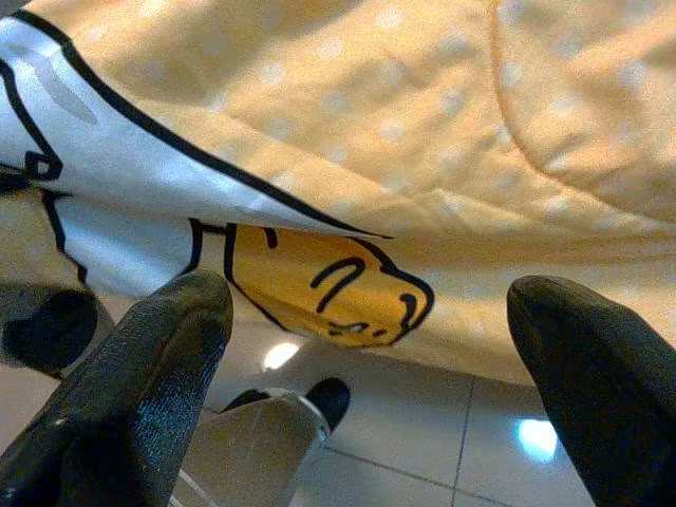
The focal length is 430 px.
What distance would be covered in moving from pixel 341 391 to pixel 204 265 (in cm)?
44.2

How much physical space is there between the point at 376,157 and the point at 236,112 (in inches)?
2.47

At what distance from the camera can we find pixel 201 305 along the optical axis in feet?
0.275

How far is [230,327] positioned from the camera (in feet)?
0.346

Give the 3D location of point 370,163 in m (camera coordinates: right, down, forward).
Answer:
(0.014, -0.038, 0.182)

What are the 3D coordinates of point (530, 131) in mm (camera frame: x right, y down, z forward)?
(77, -48, 167)

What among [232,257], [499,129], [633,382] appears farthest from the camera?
[232,257]

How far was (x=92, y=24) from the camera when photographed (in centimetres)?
16.7

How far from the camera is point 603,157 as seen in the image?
16.6cm

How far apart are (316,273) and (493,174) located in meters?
0.145

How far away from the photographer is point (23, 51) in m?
0.173

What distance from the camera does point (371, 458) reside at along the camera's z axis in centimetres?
64.7

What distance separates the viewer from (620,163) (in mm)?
165

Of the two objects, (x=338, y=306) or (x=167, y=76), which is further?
(x=338, y=306)

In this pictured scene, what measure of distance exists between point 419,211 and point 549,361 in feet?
0.358

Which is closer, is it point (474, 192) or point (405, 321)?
point (474, 192)

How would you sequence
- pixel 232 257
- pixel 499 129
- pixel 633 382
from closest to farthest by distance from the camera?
1. pixel 633 382
2. pixel 499 129
3. pixel 232 257

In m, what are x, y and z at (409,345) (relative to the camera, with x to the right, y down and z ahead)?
(0.055, 0.072, 0.322)

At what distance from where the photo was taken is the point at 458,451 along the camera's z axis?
0.640 metres

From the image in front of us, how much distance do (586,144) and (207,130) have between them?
0.508ft

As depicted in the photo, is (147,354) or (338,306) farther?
(338,306)

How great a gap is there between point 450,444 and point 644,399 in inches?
25.87

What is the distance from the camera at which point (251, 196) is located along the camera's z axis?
0.626 ft
